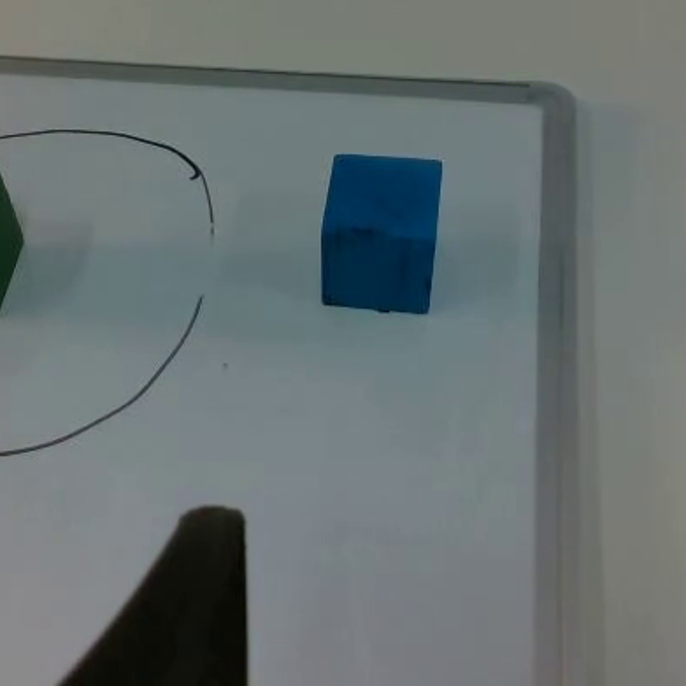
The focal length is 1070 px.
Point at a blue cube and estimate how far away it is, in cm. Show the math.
Location: (383, 230)
Endpoints: (373, 309), (385, 157)
Span in the image = sqrt((385 - 373)**2 + (309 - 157)**2) = 152 px
True span ~ 6.8 cm
Depth = focal length * true span / span in the image = 1070 * 6.8 / 152 = 47.9 cm
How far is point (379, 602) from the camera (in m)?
0.388
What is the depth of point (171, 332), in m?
0.480
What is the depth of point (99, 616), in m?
0.393
